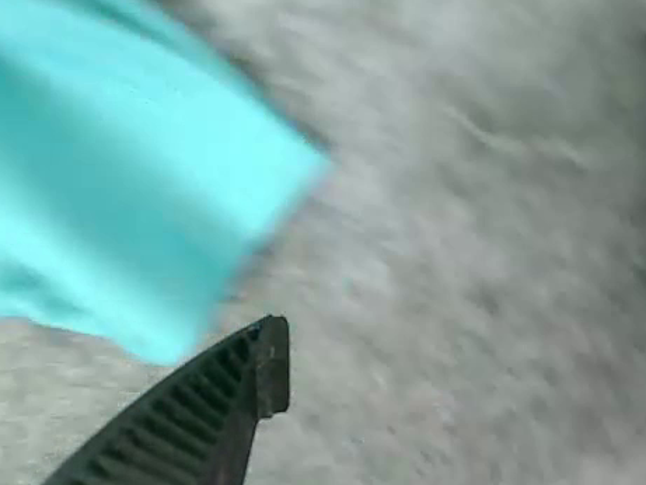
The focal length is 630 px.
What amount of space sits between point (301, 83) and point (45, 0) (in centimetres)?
6.8

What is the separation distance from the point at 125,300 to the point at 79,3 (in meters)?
0.081

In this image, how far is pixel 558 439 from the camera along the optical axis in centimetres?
21.9

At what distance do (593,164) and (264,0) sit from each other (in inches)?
4.17

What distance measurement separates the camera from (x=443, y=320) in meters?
0.202

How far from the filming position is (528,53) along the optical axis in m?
0.175

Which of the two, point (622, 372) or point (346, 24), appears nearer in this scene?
point (346, 24)

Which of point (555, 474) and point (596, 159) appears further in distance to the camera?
point (555, 474)

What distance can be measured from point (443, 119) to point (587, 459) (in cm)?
13.2

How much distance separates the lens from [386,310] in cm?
20.0

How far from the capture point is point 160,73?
0.172 m

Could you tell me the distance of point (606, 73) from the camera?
0.177 meters

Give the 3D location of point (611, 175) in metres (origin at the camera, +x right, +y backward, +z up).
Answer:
(0.086, -0.187, 0.020)

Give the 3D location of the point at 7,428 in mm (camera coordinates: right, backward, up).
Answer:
(-104, -212, -61)

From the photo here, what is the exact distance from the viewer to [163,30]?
0.555 ft

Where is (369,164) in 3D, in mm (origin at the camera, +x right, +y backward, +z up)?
(14, -185, 23)

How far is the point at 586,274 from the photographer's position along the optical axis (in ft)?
0.648

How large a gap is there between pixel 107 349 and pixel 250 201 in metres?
0.068

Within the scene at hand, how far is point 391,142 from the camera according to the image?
0.598ft

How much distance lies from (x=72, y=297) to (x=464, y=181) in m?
0.119

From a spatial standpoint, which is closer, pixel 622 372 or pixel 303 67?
pixel 303 67
